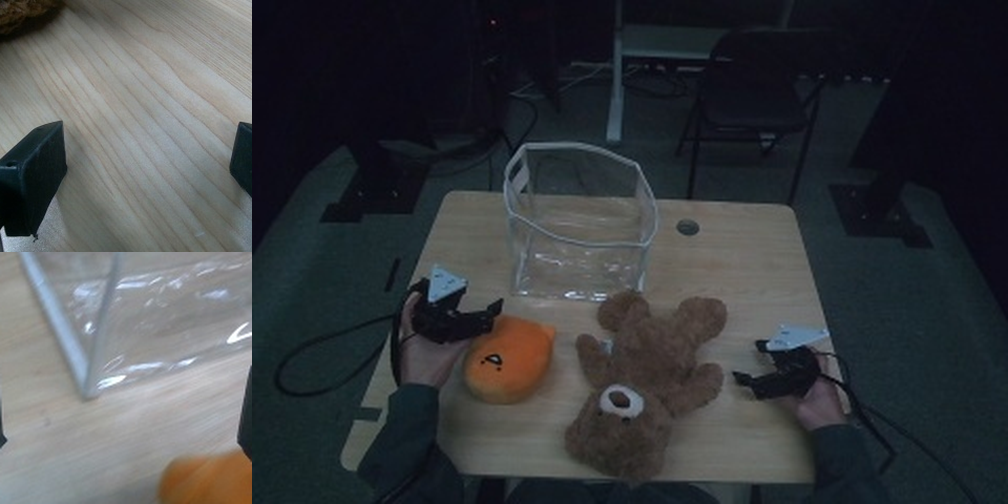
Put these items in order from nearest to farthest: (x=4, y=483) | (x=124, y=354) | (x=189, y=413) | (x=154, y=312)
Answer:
(x=4, y=483), (x=189, y=413), (x=124, y=354), (x=154, y=312)

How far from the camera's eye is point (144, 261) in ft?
1.057

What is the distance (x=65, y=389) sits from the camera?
0.234 m

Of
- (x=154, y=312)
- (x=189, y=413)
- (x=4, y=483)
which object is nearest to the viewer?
(x=4, y=483)

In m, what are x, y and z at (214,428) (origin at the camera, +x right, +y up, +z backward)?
(0.052, -0.030, -0.222)

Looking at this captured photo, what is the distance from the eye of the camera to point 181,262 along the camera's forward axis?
1.058 ft

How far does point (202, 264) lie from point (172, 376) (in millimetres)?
130

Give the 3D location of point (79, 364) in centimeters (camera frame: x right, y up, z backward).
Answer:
(-3.2, 0.9, -24.5)

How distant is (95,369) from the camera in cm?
24.4

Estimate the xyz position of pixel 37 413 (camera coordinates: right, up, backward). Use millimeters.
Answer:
(-55, -22, -222)

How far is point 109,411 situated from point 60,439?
0.035 m

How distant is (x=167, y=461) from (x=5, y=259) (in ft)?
0.758

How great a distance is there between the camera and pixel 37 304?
0.283 meters

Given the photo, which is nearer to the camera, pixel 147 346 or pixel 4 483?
pixel 4 483

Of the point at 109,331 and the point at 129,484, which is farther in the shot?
the point at 109,331

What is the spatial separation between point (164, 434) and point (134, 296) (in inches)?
4.93

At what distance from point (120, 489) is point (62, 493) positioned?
0.103 feet

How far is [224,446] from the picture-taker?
0.704 feet

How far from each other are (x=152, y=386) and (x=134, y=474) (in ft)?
0.203

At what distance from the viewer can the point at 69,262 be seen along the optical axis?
318 mm

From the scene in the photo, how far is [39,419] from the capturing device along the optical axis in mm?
219

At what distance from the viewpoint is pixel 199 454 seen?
20.9cm

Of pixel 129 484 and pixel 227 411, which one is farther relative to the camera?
pixel 227 411
